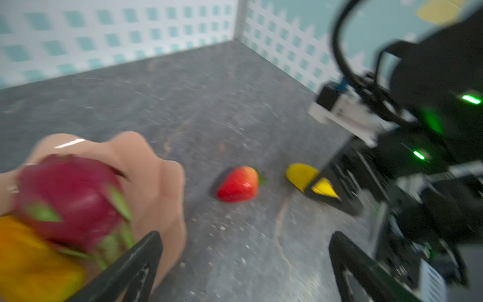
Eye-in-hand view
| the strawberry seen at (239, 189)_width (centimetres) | 5.7 |
